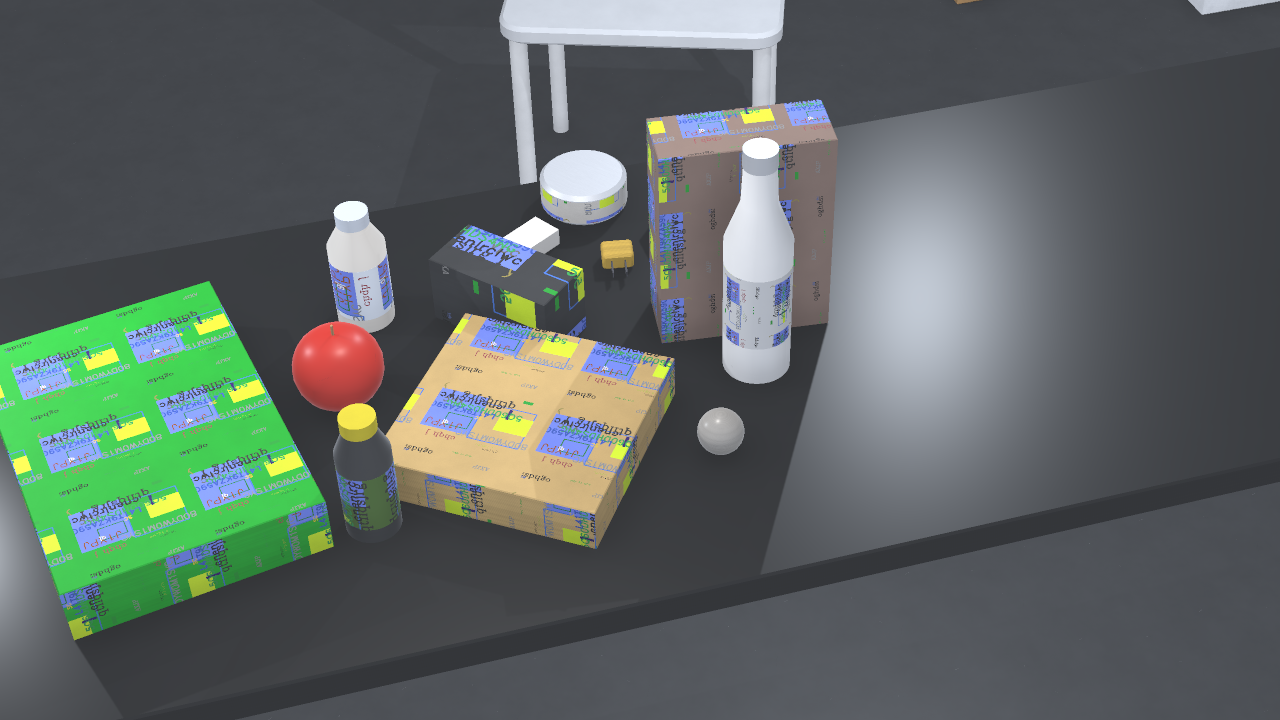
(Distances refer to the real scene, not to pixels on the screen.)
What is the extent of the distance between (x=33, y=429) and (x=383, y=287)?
1.083ft

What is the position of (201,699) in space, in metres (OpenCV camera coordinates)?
(-0.329, 0.255, 1.436)

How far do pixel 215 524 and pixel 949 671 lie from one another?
4.378 ft

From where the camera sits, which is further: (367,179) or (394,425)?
(367,179)

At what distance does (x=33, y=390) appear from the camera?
1622 mm

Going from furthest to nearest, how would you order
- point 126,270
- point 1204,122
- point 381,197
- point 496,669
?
point 381,197 > point 496,669 > point 1204,122 > point 126,270

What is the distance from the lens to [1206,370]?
1.69 m

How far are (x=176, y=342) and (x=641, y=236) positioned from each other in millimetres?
456

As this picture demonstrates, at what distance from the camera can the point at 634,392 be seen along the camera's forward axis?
5.311 feet

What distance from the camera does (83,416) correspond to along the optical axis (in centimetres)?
159.6

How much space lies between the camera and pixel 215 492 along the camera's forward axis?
1.52m

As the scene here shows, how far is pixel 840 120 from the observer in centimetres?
354.2

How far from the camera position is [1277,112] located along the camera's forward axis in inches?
77.93

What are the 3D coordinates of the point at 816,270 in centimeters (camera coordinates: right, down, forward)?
(15.7, -8.0, 170.1)

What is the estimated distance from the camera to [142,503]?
1518 mm

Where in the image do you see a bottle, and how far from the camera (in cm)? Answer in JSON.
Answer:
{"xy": [360, 269], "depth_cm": 170.1}

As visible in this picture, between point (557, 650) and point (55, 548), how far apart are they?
120.2 cm

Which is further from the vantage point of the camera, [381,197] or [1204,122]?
[381,197]
